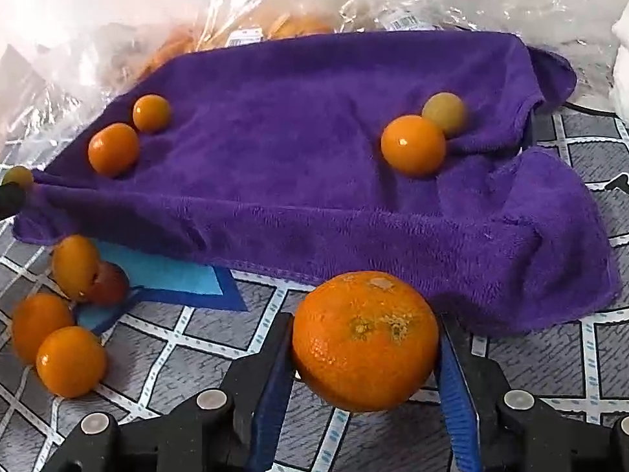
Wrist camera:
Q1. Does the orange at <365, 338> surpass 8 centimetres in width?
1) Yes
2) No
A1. 2) No

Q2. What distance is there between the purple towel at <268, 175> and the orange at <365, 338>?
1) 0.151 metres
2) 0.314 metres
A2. 1) 0.151 metres

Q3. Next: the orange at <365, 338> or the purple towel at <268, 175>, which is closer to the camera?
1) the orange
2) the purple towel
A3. 1) the orange

